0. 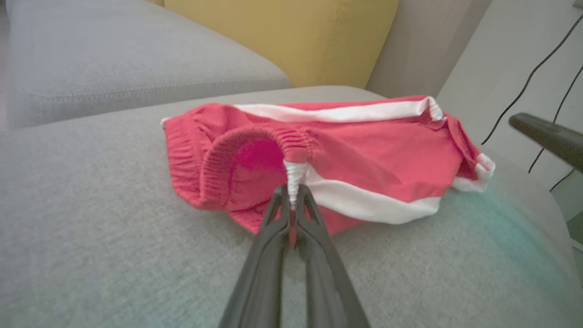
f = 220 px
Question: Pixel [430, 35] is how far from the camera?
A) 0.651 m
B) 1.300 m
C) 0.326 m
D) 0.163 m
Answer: A) 0.651 m

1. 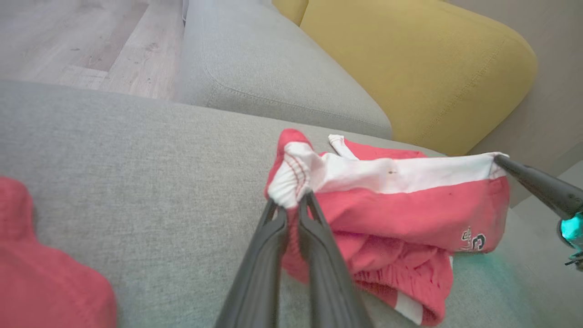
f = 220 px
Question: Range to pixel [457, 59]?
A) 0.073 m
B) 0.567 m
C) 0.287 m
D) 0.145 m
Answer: B) 0.567 m

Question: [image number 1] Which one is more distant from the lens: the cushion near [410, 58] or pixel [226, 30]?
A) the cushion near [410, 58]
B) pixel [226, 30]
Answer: A) the cushion near [410, 58]

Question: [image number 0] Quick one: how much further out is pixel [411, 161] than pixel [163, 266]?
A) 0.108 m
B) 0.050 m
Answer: A) 0.108 m

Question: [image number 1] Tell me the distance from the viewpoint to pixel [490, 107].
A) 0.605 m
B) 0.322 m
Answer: A) 0.605 m

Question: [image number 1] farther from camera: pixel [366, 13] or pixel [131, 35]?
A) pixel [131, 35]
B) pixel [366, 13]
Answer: A) pixel [131, 35]

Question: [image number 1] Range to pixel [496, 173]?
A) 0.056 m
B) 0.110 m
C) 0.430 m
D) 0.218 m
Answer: D) 0.218 m

